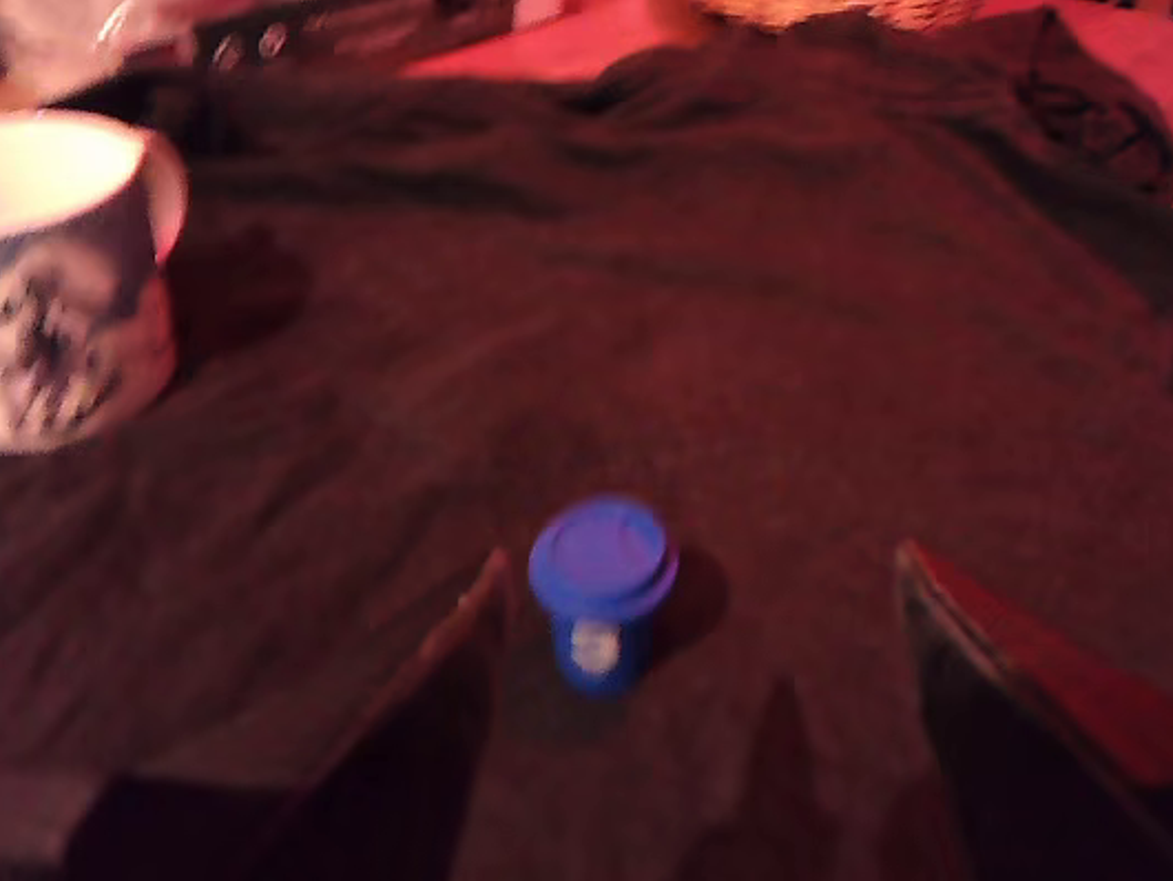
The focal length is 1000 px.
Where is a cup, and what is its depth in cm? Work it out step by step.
Location: (16, 189)
Endpoints: (66, 113), (66, 443)
Size in the image = 443 - 113 = 330 px
Physical size ≈ 11.1 cm
Distance = focal length · physical size / size in the image = 1000 · 11.1 / 330 = 33.6 cm
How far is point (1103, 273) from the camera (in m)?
0.420
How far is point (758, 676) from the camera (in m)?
0.265
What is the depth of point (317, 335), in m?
0.377
